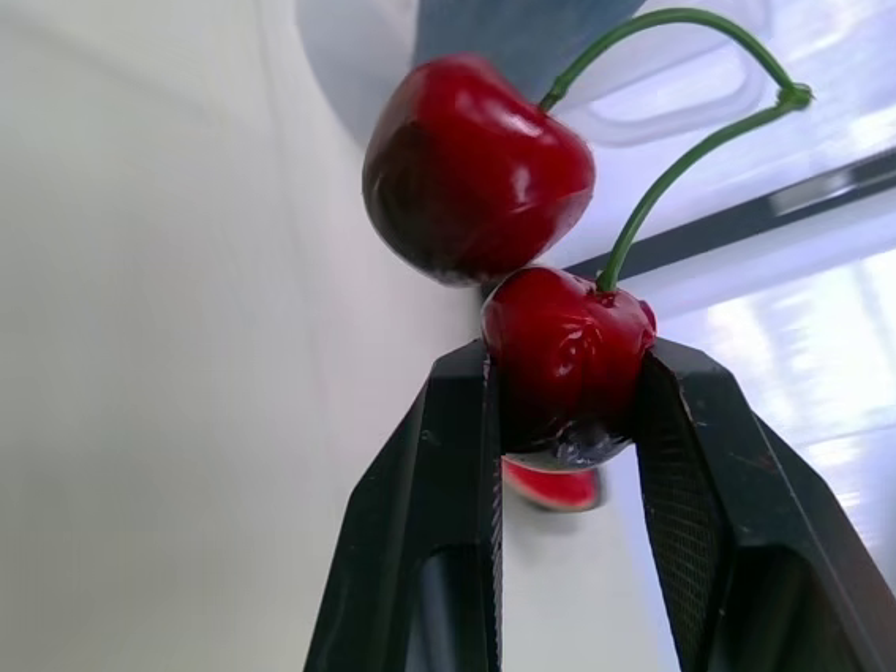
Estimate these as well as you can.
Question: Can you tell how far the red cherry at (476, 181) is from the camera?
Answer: Around 8 cm.

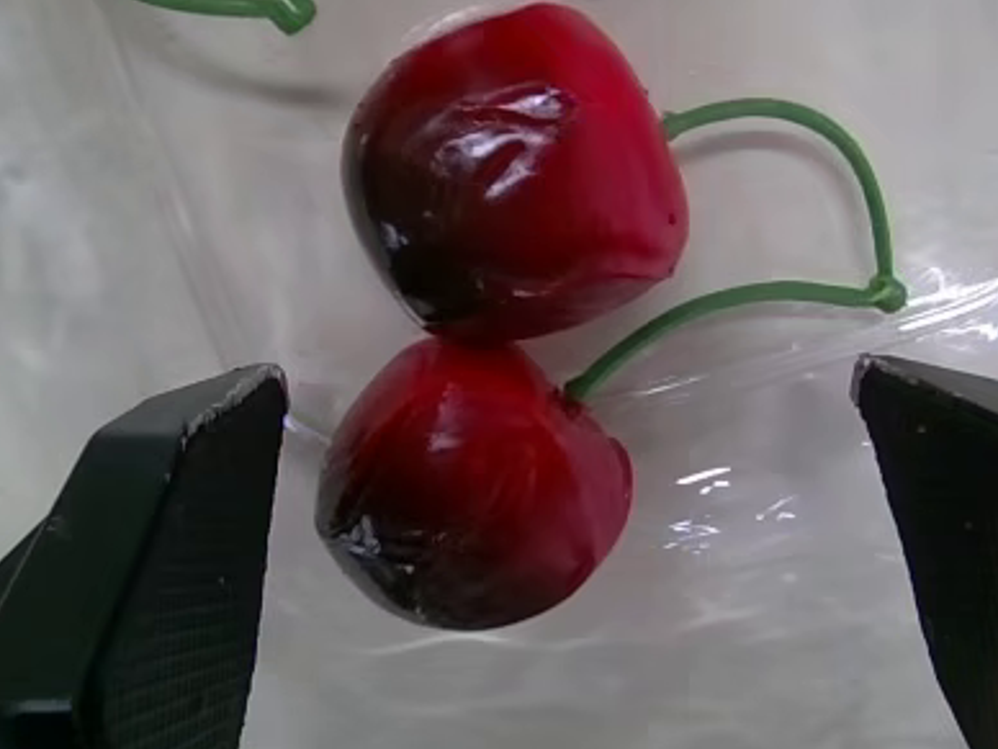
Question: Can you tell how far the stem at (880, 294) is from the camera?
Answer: Around 11 cm.

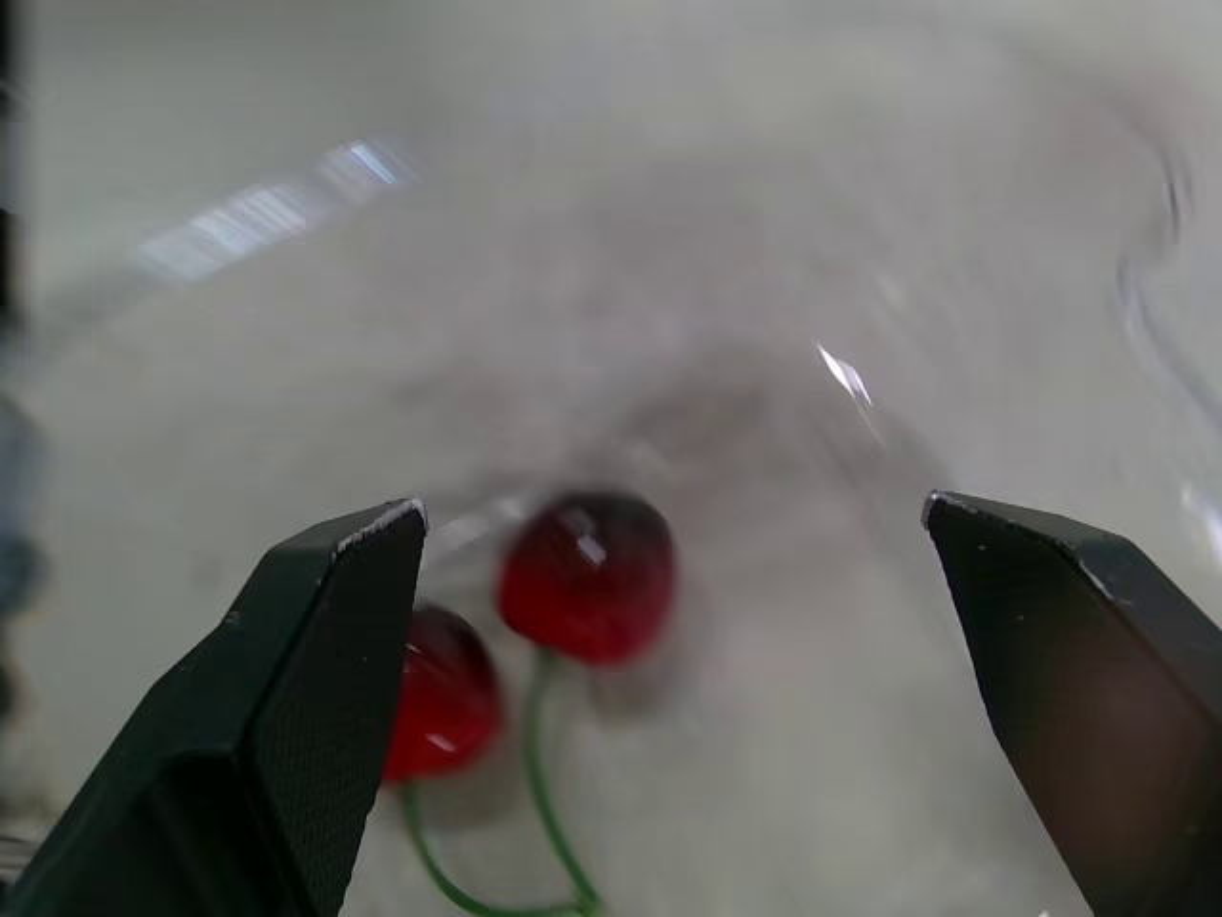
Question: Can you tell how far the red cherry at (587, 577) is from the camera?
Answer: Around 12 cm.

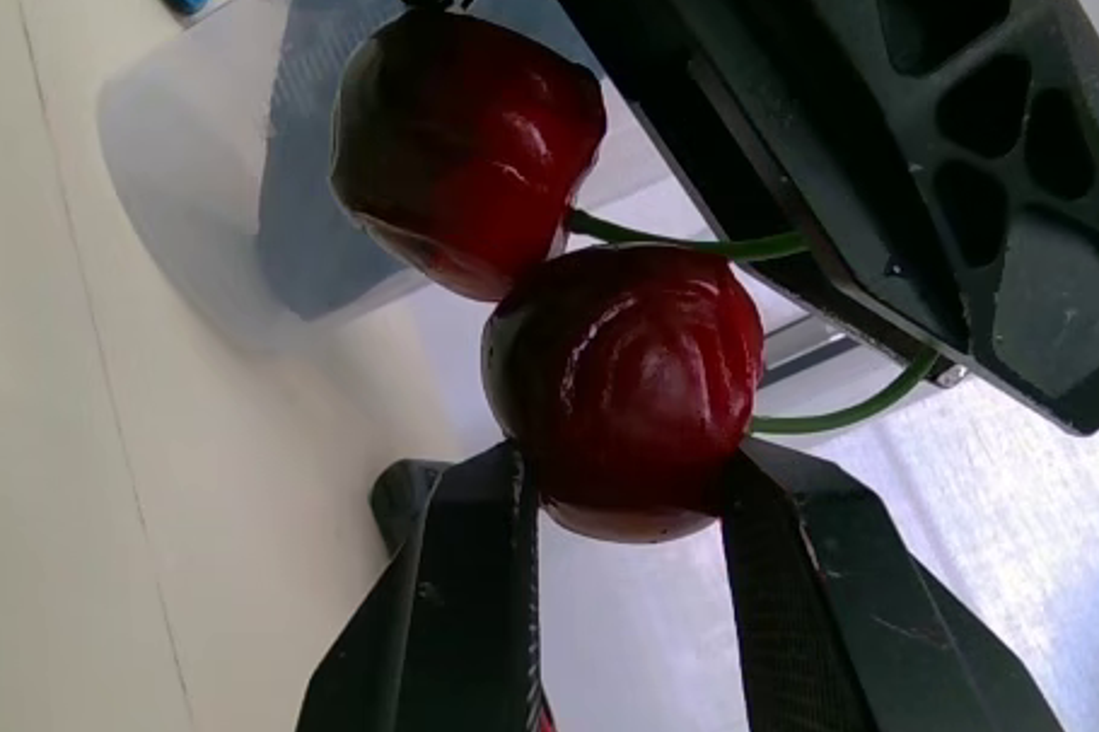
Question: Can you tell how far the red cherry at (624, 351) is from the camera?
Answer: Around 8 cm.

